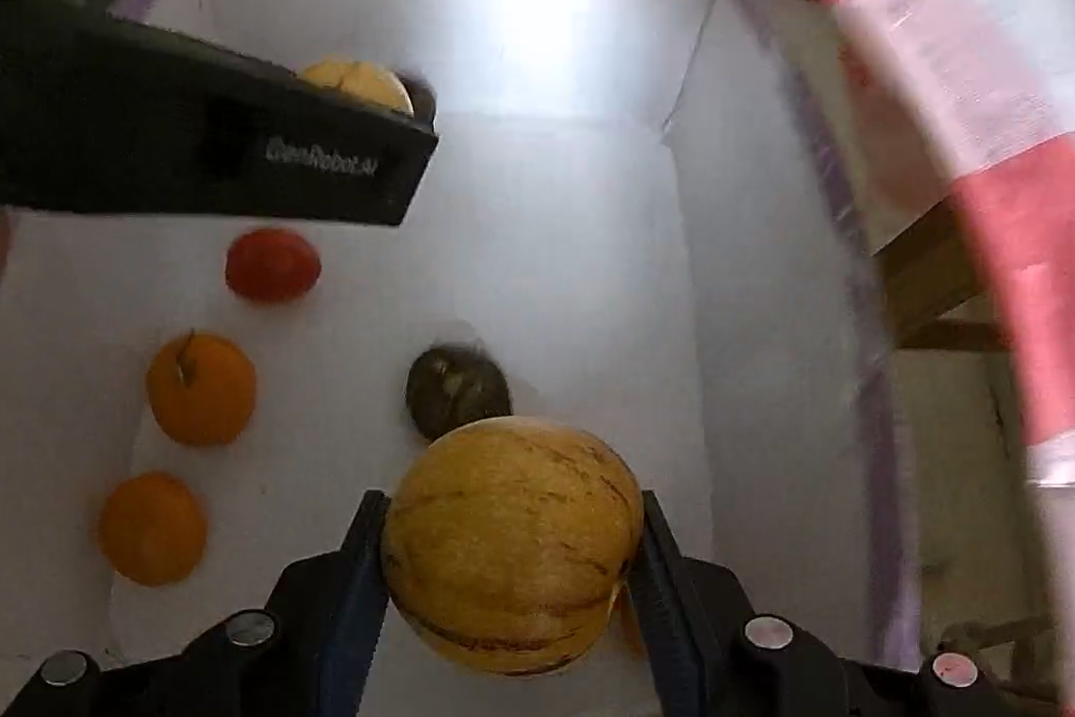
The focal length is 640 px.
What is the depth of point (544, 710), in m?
0.209
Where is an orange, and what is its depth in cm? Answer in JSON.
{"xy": [202, 381], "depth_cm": 21.4}
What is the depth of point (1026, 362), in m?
0.096
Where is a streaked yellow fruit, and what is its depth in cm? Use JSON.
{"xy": [513, 527], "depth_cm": 9.2}
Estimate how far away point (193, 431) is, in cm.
21.4
